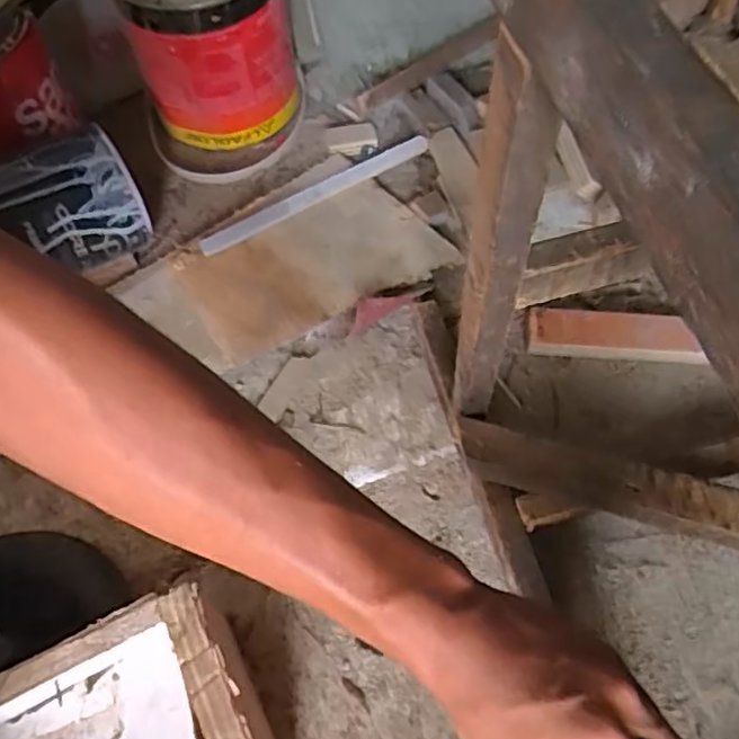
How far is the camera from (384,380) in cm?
54.6

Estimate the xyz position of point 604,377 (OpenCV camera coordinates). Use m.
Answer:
(0.183, 0.007, 0.535)

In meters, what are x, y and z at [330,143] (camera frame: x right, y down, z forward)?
(-0.038, -0.220, 0.669)

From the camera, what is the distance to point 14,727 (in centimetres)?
36.2

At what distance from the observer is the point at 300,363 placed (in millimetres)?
557

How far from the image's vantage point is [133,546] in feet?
1.580

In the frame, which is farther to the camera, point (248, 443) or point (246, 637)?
point (246, 637)

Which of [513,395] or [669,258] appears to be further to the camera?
[513,395]

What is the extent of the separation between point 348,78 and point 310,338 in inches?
10.90

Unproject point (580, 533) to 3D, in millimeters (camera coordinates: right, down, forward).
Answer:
(145, 113, 473)

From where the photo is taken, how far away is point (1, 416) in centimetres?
23.8

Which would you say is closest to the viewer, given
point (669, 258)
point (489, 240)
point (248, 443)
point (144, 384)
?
point (669, 258)

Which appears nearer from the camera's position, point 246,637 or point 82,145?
point 246,637

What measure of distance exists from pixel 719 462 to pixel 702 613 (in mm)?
99

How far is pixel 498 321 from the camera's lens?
1.218 ft

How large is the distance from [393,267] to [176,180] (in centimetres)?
24.4

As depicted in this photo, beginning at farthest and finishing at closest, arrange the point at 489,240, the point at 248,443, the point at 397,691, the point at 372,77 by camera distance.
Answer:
1. the point at 372,77
2. the point at 397,691
3. the point at 489,240
4. the point at 248,443

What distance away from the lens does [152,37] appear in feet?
1.915

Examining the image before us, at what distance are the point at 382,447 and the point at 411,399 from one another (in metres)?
0.047

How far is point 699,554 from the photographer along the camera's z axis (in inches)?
18.35

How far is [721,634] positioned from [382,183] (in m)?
0.455

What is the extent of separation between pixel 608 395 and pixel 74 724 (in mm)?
411

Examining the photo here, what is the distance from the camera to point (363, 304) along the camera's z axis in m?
0.537
